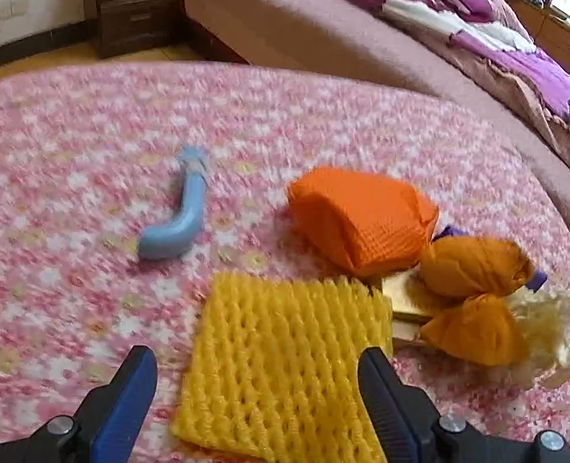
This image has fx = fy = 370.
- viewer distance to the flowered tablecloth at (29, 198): 17.8 centimeters
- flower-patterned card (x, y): not in this picture
